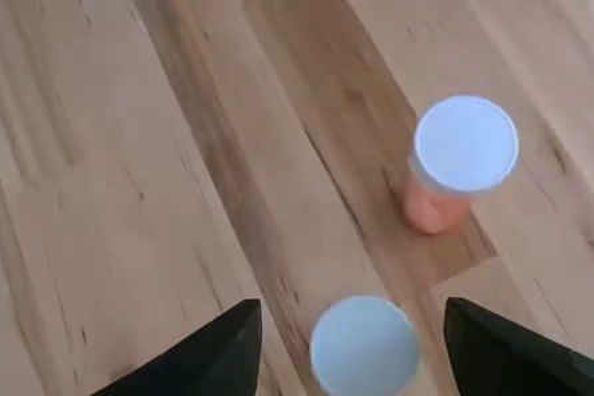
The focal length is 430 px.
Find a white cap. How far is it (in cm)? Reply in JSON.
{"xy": [464, 139], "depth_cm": 10.8}
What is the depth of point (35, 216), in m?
0.184
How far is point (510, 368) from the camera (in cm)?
7.5
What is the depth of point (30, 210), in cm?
18.5
